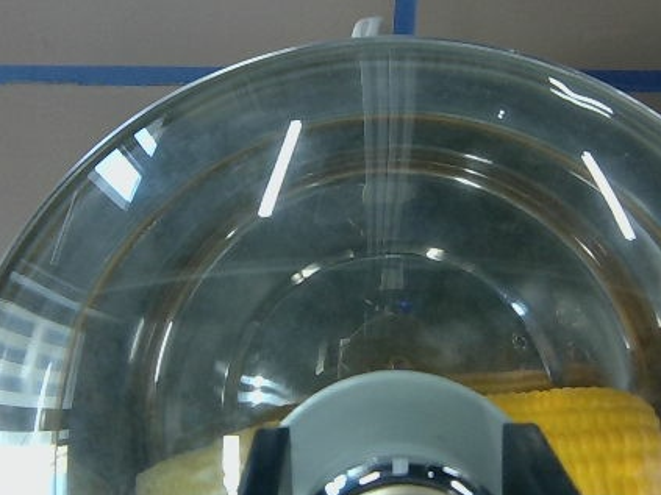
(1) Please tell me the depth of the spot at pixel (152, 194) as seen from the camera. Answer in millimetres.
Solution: 229 millimetres
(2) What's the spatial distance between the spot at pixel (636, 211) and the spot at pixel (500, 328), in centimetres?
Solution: 8 centimetres
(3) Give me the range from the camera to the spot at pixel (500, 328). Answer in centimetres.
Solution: 28 centimetres
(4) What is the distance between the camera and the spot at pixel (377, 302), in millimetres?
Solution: 292 millimetres
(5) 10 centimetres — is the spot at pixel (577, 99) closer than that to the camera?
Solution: no
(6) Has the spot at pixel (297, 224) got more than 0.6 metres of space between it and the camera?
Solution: no
